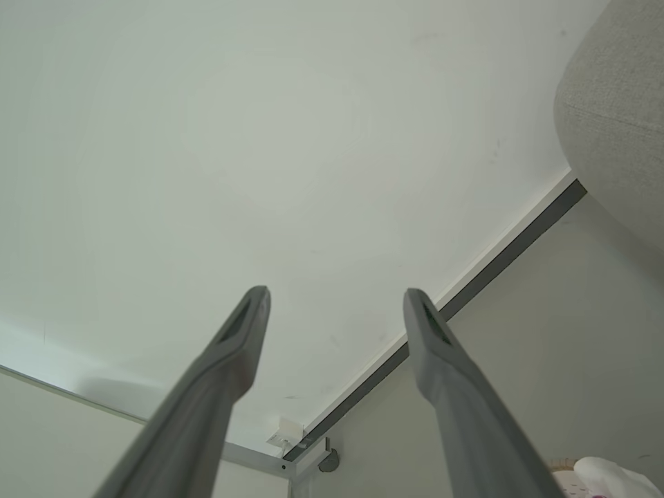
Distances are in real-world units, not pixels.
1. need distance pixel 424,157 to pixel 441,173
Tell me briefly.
The 3D distance between pixel 424,157 and pixel 441,173 comes to 48 millimeters.
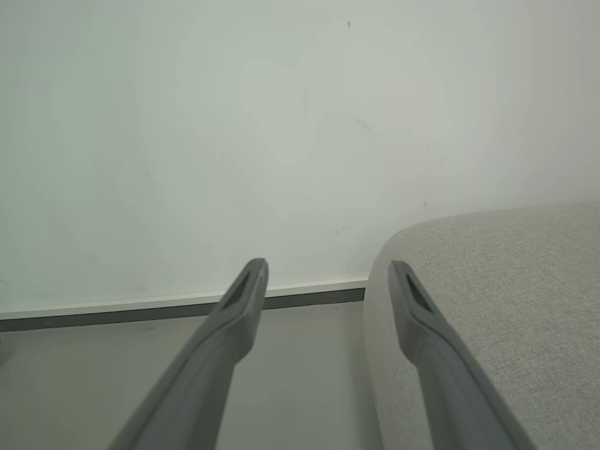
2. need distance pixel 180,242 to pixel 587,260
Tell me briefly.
The 3D distance between pixel 180,242 and pixel 587,260 comes to 698 millimeters.
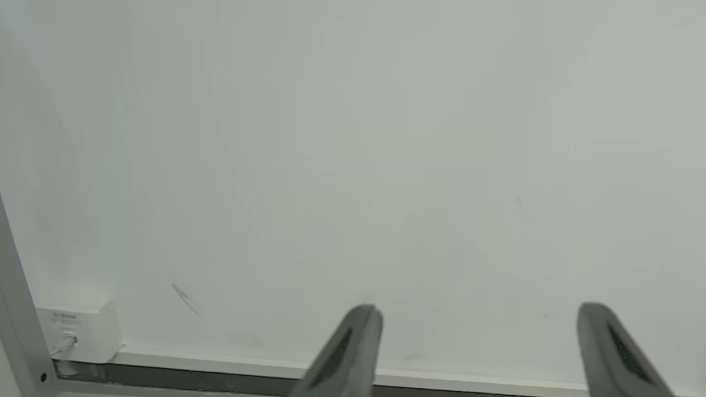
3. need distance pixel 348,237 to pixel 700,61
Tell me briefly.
The 3D distance between pixel 348,237 and pixel 700,61 comes to 506 millimeters.
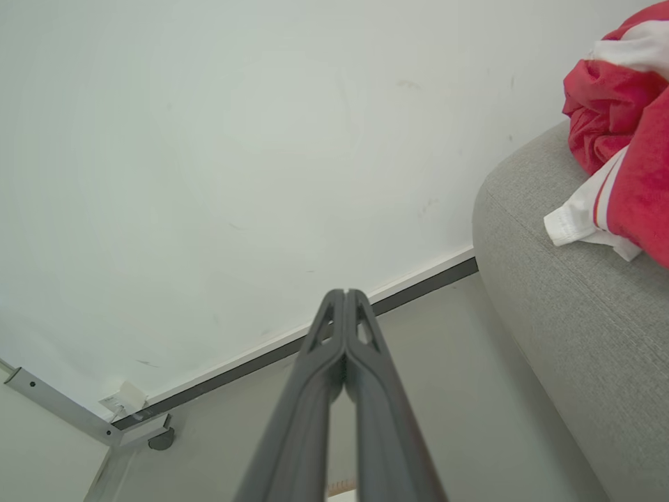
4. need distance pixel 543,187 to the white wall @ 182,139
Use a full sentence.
The 3D distance between pixel 543,187 and the white wall @ 182,139 comes to 585 millimeters.
